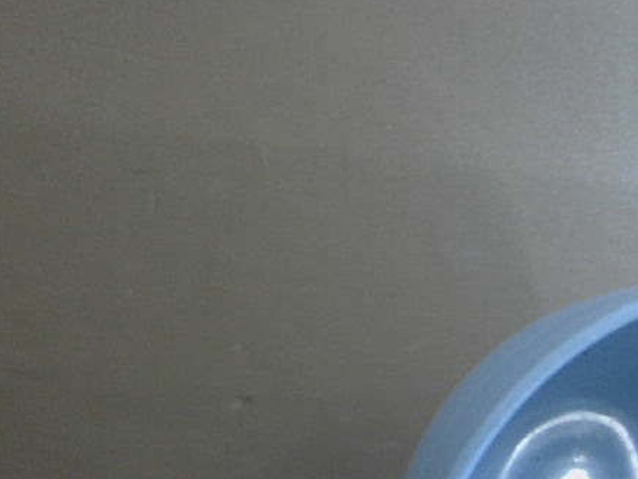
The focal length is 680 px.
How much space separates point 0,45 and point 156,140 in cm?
4.9

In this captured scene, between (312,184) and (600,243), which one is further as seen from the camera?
(600,243)

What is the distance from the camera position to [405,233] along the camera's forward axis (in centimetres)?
21.7

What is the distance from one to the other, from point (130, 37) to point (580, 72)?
5.77 inches

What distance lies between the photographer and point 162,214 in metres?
0.200

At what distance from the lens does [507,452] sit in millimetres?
195

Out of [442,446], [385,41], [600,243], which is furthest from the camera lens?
[600,243]

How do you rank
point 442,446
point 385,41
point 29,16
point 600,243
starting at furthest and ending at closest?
point 600,243, point 385,41, point 29,16, point 442,446

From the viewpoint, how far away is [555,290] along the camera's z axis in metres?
0.231

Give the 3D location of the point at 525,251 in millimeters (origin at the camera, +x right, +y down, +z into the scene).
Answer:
(69, 4, 227)

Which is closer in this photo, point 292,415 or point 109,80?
point 109,80

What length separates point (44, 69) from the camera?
0.190m

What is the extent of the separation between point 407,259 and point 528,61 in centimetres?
7.8

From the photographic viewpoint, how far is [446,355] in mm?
224

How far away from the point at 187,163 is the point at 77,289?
47 millimetres

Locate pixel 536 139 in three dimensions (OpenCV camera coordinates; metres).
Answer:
(0.073, -0.034, 0.224)

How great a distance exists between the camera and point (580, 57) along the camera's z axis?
0.225m

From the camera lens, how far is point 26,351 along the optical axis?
19.6 centimetres

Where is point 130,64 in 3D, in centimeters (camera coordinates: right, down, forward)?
(-5.4, -5.0, 19.5)

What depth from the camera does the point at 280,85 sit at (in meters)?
0.205

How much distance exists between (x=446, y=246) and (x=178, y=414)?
3.87 inches

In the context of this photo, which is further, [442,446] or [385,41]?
[385,41]
